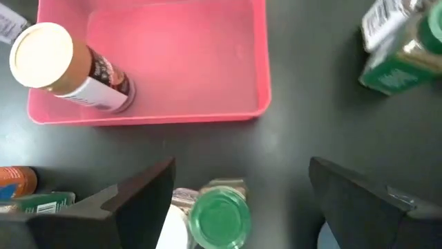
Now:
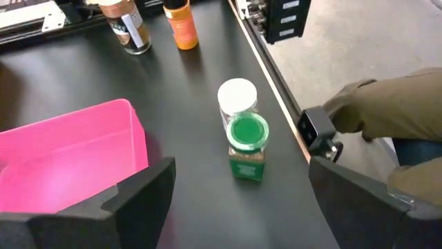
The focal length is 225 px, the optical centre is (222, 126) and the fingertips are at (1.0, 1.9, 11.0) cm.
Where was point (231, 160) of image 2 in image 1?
[391, 59]
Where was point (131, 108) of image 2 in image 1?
out of view
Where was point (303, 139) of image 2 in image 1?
out of view
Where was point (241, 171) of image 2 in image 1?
[383, 79]
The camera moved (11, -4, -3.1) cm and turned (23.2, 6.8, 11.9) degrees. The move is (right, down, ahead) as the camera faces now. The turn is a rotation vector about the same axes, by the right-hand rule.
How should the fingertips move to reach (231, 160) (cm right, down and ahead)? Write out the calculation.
Match in image 1: (391, 59)
Lens distortion: small
Without the rotation = (391, 59) rotated by (-23.2, -6.8, -11.9) degrees = (338, 126)
Disparity in x = 338 - 231 = 107 px
Pixels from centre = 338 - 222 = 116 px
Depth = (focal length × move right - pixels from centre × move ahead) / disparity = (225 × 11 - 116 × (-3.1)) / 107 = (2475 - (-359.6)) / 107 = 2834.6 / 107 = 26.5 cm
Right of the camera = (x - centre x) × depth / focal length = (231 - 222) × 26.5 / 225 = 1.1 cm
Down from the camera = (y - centre y) × depth / focal length = (160 - 126) × 26.5 / 225 = 4.0 cm
From the fingertips = (right, down, depth) - fingertips = (1.1, 4.0, 26.5) - (1.0, 1.9, 11.0) = (0.1, 2.1, 15.5) cm
Would closing now pinch that exact spot? no
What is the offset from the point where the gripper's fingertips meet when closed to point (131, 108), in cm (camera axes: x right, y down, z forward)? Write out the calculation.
Match in image 1: out of view, so can't triangulate
Depth by eye ≈ 31.3 cm
Right of the camera = (x - centre x) × depth / focal length = (131 - 222) × 31.3 / 225 = -12.7 cm
Down from the camera = (y - centre y) × depth / focal length = (108 - 126) × 31.3 / 225 = -2.5 cm
From the fingertips = (right, down, depth) - fingertips = (-12.7, -2.5, 31.3) - (1.0, 1.9, 11.0) = (-13.7, -4.4, 20.3) cm
Would closing now pinch that exact spot? no
